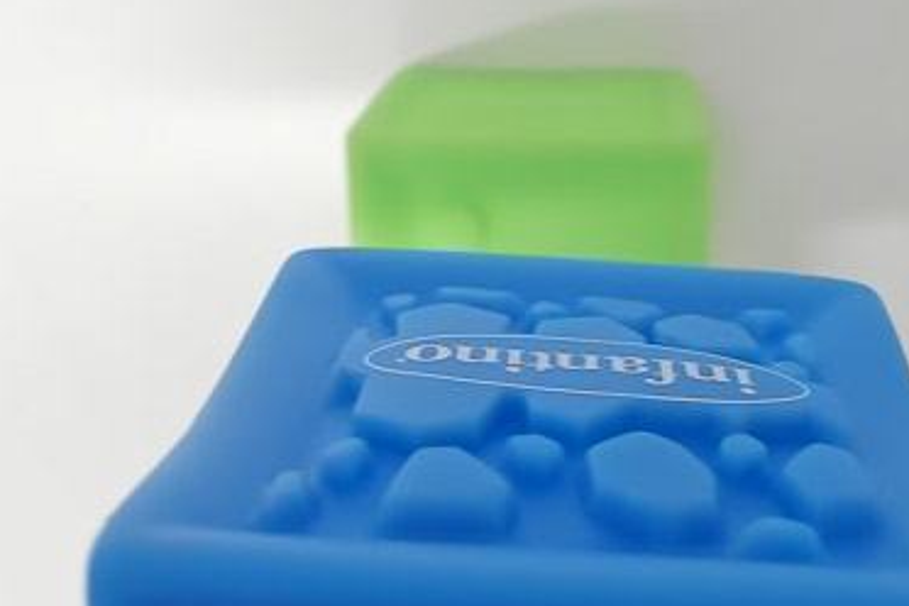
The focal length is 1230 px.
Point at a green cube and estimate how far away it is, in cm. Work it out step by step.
Pixel: (470, 160)
Opposite edges: (350, 162), (709, 166)
Span in pixels = √((709 - 350)² + (166 - 162)²) = 359 px
Physical span ≈ 5.3 cm
Distance = focal length × physical span / span in pixels = 1230 × 5.3 / 359 = 18.2 cm
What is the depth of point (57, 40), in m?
0.229
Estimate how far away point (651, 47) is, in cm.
22.8
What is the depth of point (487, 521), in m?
0.073
